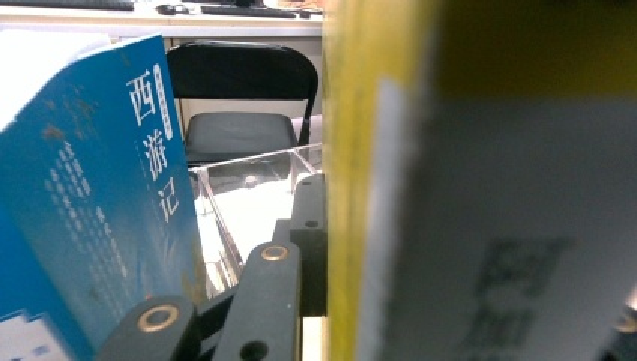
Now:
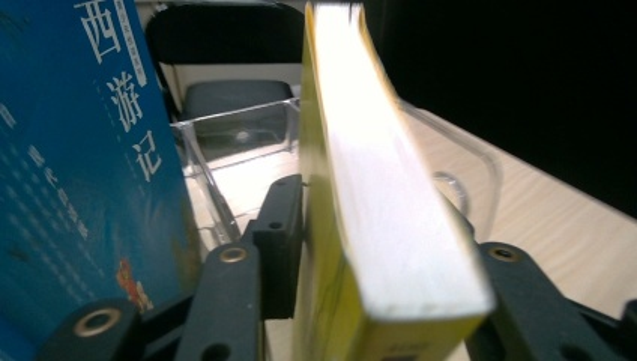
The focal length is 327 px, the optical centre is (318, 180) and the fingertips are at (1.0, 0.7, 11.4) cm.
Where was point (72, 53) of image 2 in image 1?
[122, 122]
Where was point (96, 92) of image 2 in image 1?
[135, 150]
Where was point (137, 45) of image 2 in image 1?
[168, 106]
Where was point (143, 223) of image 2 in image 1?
[162, 260]
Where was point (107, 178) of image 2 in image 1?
[139, 223]
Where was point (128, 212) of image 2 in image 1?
[152, 252]
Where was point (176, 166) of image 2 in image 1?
[190, 206]
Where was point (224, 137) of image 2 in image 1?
[234, 180]
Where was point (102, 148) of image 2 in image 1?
[136, 196]
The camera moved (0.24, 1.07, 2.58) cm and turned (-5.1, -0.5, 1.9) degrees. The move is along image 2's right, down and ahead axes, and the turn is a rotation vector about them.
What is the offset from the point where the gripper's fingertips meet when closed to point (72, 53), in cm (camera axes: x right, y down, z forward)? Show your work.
In image 1: (122, 122)
Lens distortion: small
With the camera's turn undone = (122, 122) rotated by (5.1, 0.5, -1.9) degrees = (120, 98)
Disparity in x = 120 - 72 = 48 px
Pixels from centre = 120 - 318 = -198 px
Depth = (focal length * move right - pixels from centre * move ahead) / disparity = (327 * 0.24 - (-198) * 2.58) / 48 = (78.48 - (-510.84)) / 48 = 589.32 / 48 = 12.3 cm
Right of the camera = (x - centre x) * depth / focal length = (72 - 318) * 12.3 / 327 = -9.3 cm
Down from the camera = (y - centre y) * depth / focal length = (53 - 180) * 12.3 / 327 = -4.8 cm
Offset = (right, down, depth) - fingertips = (-9.3, -4.8, 12.3) - (1.0, 0.7, 11.4) = (-10.3, -5.5, 0.9) cm
Would the fingertips close on that exact spot? no
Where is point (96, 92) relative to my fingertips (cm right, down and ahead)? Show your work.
In image 1: (135, 150)
Lens distortion: small
With the camera's turn undone = (135, 150) rotated by (5.1, 0.5, -1.9) degrees = (135, 127)
Disparity in x = 135 - 96 = 39 px
Pixels from centre = 135 - 318 = -183 px
Depth = (focal length * move right - pixels from centre * move ahead) / disparity = (327 * 0.24 - (-183) * 2.58) / 39 = (78.48 - (-472.14)) / 39 = 550.62 / 39 = 14.1 cm
Right of the camera = (x - centre x) * depth / focal length = (96 - 318) * 14.1 / 327 = -9.6 cm
Down from the camera = (y - centre y) * depth / focal length = (92 - 180) * 14.1 / 327 = -3.8 cm
Offset = (right, down, depth) - fingertips = (-9.6, -3.8, 14.1) - (1.0, 0.7, 11.4) = (-10.6, -4.5, 2.7) cm
Would the fingertips close on that exact spot? no
